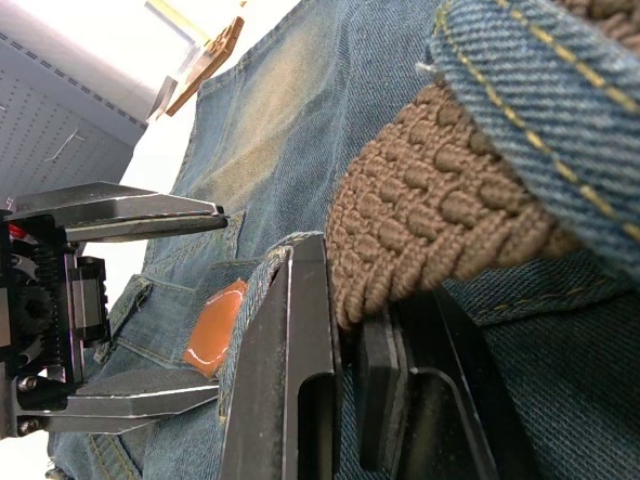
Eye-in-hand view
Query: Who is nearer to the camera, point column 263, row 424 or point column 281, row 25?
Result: Point column 263, row 424.
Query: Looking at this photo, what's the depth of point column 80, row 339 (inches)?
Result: 6.5 inches.
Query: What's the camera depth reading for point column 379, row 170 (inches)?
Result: 2.8 inches.
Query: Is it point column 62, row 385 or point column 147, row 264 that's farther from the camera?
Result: Point column 147, row 264.
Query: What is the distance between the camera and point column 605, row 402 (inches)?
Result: 3.0 inches.
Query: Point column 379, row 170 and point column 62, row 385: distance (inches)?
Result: 6.0 inches.
